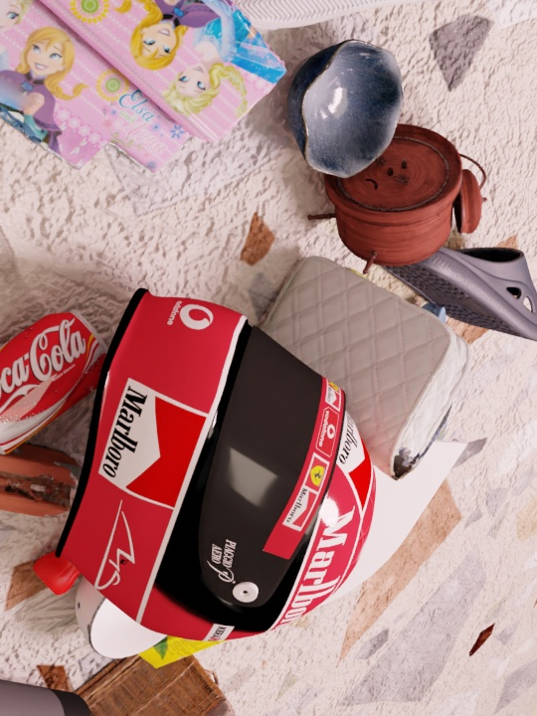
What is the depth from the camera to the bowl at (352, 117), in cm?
73.4
